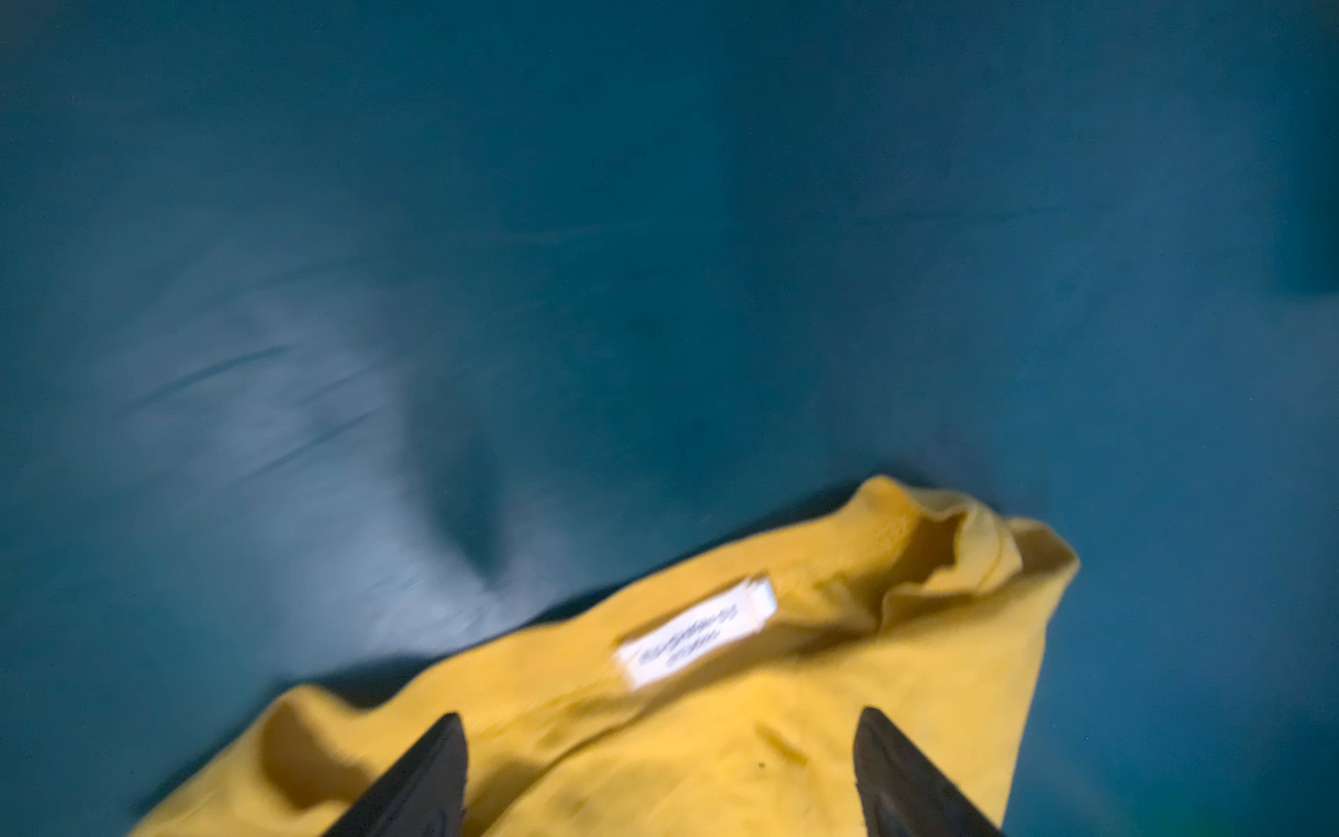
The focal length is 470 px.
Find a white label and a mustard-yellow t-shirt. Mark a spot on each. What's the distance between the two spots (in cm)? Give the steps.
White label: at (732, 614), depth ≈ 13.1 cm
Mustard-yellow t-shirt: at (918, 588), depth ≈ 13.2 cm
Difference across the image ≈ 5.3 cm
Depth difference = 13.2 − 13.1 = 0.1 cm
Straight-line distance = √(difference across the image² + depth difference²) = √(5.3² + 0.1²) = 5.3 cm
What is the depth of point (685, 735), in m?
0.137
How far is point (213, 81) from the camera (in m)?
0.075
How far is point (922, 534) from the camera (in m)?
0.133
